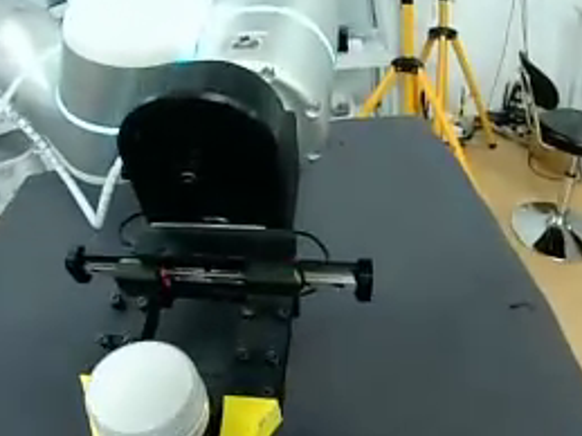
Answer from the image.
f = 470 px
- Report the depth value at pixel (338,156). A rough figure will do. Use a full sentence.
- Pixel (338,156) is at a depth of 66 cm.
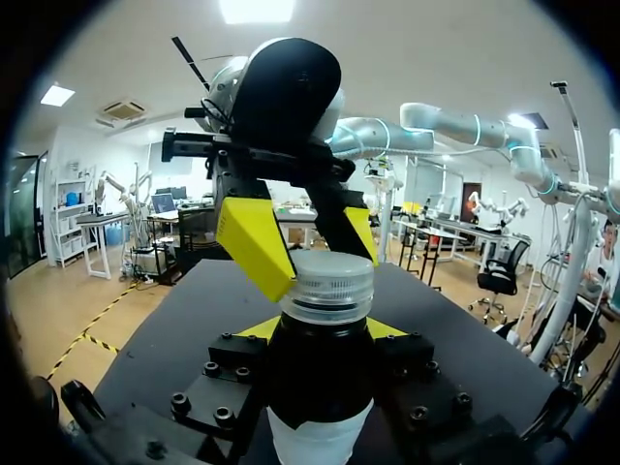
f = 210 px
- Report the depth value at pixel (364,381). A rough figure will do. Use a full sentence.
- Pixel (364,381) is at a depth of 7 cm.
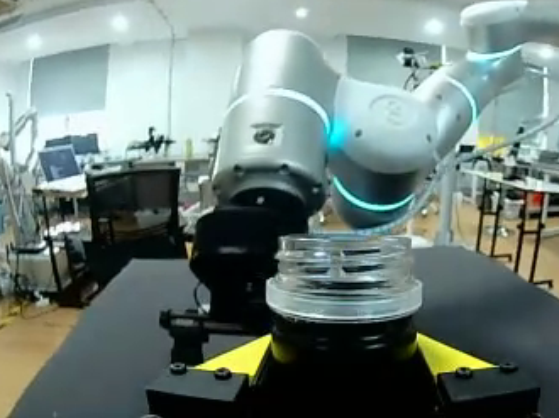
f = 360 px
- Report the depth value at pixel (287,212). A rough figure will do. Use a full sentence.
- Pixel (287,212) is at a depth of 26 cm.
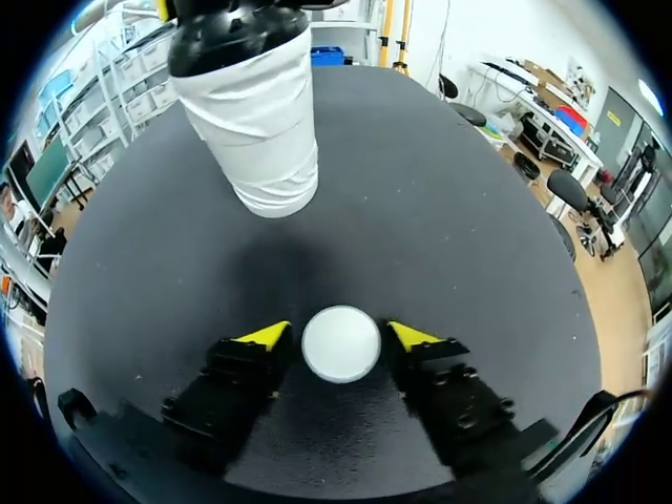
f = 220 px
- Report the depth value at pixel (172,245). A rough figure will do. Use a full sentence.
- Pixel (172,245) is at a depth of 15 cm.
